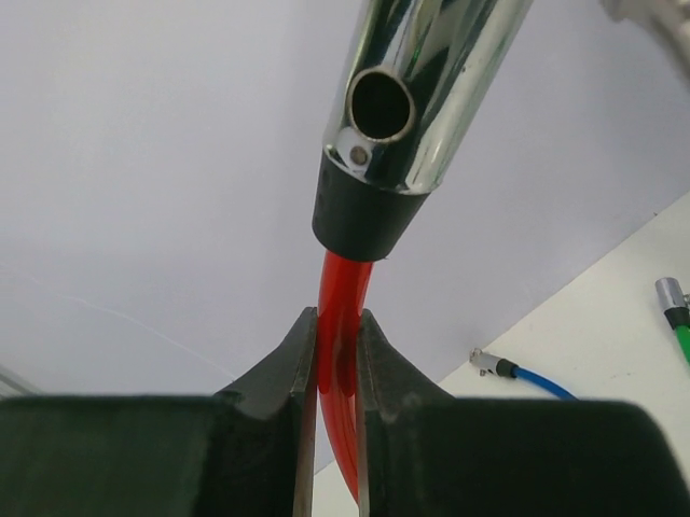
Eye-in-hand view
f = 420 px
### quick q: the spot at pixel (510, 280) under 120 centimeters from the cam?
yes

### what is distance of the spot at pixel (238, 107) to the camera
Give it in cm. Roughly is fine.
approximately 48 centimeters

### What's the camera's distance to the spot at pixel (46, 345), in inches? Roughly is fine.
approximately 23 inches

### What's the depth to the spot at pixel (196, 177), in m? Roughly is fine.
approximately 0.51 meters

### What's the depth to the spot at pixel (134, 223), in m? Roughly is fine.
approximately 0.52 meters

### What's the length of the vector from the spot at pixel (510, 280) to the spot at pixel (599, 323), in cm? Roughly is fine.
approximately 12 centimeters

